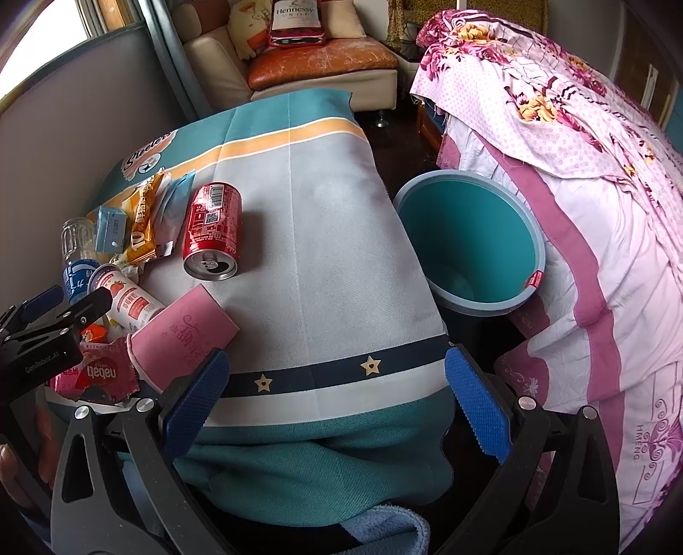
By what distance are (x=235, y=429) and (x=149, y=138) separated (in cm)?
104.8

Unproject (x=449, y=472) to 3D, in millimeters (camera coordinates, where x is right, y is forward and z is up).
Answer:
(126, 212, -221)

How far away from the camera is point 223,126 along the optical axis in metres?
0.42

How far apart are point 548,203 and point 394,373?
36.2 centimetres

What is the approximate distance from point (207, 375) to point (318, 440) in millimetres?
143

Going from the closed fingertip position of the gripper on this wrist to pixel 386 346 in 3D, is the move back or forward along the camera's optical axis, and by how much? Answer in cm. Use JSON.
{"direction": "forward", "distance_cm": 7.6}

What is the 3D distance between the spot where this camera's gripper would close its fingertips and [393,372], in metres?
0.09

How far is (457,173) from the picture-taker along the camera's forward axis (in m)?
0.36

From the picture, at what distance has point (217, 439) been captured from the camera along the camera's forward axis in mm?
180

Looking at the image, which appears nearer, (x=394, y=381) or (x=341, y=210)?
(x=394, y=381)

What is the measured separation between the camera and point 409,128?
1.17 metres

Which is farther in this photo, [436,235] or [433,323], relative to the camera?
[436,235]

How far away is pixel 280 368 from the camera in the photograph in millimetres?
206

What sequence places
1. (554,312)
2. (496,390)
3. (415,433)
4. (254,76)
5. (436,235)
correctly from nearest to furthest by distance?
(496,390) < (415,433) < (554,312) < (436,235) < (254,76)

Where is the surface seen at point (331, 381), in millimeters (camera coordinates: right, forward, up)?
(-4, 198, -85)

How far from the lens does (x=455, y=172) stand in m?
0.37

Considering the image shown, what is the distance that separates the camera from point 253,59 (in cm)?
92.4

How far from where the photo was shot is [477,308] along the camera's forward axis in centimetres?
26.5

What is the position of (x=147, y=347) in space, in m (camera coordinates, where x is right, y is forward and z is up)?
(-0.146, 0.158, -0.055)

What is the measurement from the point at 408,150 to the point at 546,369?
106.5 cm

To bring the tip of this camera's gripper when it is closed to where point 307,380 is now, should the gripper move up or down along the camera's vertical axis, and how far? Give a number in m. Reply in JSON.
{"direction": "down", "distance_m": 0.048}

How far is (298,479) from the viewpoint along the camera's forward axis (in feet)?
0.54

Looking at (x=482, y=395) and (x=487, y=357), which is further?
(x=487, y=357)

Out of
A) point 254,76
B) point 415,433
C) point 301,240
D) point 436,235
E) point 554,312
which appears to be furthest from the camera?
point 254,76

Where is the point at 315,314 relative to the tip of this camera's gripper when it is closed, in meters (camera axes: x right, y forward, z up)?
(-0.020, 0.096, 0.002)

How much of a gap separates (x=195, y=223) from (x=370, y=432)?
0.808 ft

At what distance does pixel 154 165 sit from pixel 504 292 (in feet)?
2.32
